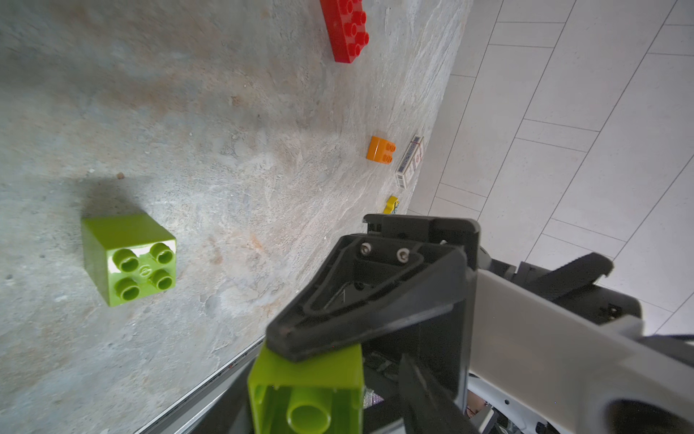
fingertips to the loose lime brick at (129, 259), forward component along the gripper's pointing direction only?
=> about 40 mm
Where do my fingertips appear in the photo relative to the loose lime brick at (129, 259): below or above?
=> below
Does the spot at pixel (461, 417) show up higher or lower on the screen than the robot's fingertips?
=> lower
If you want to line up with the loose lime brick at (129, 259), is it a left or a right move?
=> left
